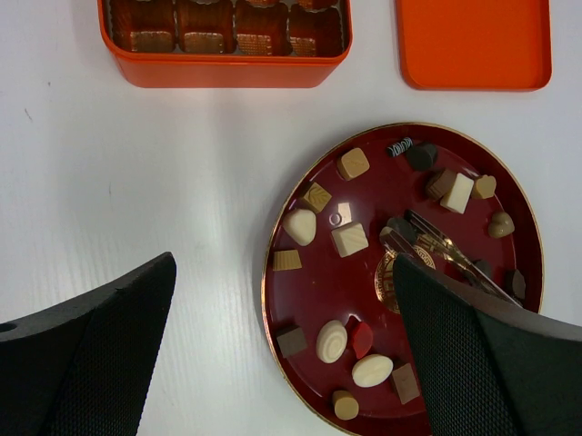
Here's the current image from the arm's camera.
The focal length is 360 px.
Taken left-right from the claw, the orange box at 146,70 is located 10.1 centimetres to the left.
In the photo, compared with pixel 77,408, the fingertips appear higher.
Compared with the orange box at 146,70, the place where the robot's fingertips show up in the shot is lower.
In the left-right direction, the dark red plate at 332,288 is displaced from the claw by 4.2 centimetres to the right.
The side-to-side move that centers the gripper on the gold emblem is 9.3 centimetres to the right.
